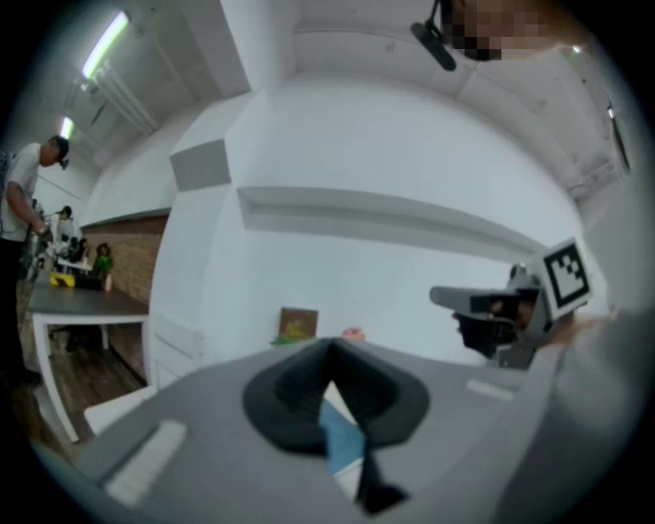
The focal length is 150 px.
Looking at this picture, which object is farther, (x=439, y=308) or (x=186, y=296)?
(x=439, y=308)

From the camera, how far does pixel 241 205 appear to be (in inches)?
26.49

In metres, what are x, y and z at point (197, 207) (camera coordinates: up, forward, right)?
(0.262, 0.576, -0.623)

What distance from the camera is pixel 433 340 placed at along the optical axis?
0.608 meters

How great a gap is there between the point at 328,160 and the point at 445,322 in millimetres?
956

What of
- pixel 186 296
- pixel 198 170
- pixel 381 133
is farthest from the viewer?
pixel 381 133

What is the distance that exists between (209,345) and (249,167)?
829mm

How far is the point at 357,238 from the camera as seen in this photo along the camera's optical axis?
2.349 feet

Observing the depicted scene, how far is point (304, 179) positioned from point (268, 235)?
320 millimetres

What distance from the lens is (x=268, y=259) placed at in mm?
706

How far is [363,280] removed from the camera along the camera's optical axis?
676mm

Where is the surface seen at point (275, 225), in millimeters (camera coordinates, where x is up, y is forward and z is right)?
(185, 739, -266)

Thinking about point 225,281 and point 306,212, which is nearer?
point 225,281

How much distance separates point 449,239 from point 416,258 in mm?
255

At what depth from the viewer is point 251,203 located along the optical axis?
0.745 meters

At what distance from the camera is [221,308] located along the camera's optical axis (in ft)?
1.966

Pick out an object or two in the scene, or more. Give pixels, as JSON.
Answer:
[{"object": "teal cover", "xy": [343, 443]}]

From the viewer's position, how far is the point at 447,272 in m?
0.673
